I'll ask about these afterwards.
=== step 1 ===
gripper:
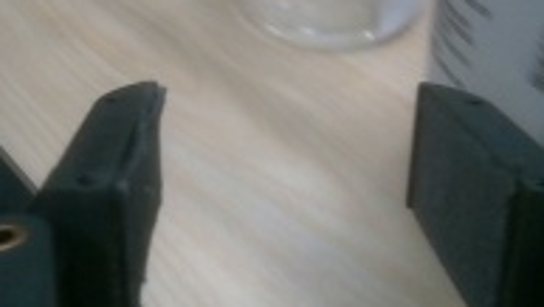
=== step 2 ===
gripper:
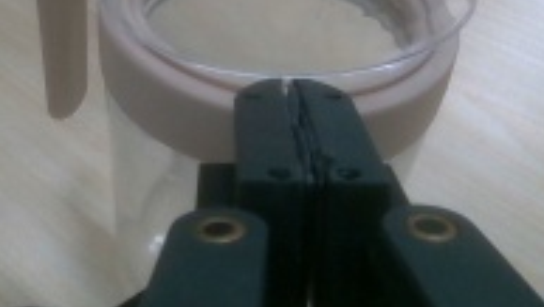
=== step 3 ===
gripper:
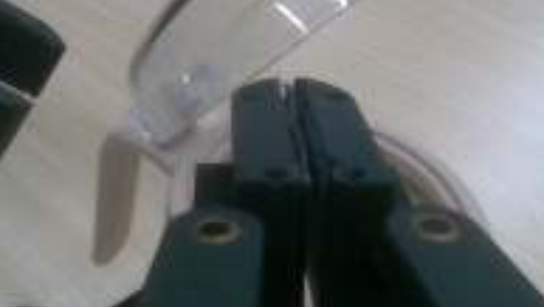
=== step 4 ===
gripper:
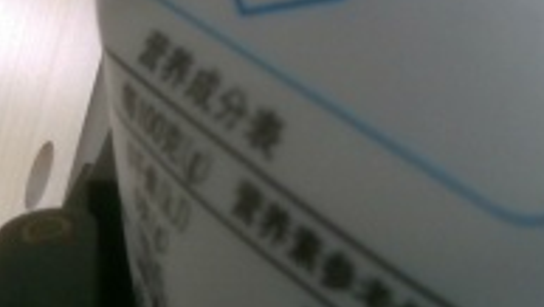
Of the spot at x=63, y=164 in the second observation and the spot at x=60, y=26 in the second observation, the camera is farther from the spot at x=63, y=164 in the second observation.
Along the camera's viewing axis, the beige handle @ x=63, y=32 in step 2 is 17.0 centimeters out.
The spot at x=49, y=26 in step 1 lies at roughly 24.4 centimeters from the camera.
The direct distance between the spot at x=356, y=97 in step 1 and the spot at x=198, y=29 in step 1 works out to 6.9 centimeters.
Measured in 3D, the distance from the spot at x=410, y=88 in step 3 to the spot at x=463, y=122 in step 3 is 3.8 centimeters.
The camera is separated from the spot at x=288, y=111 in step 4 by 6.0 centimeters.
